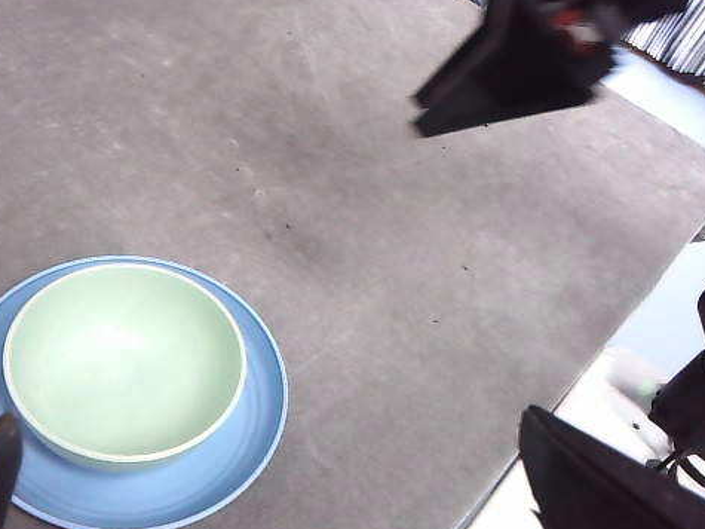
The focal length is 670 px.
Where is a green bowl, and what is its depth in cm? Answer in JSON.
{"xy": [125, 355], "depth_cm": 45.0}
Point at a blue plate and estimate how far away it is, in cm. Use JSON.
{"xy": [141, 502], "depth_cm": 38.4}
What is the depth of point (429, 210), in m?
0.65
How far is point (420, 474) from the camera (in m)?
0.45
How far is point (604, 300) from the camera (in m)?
0.62
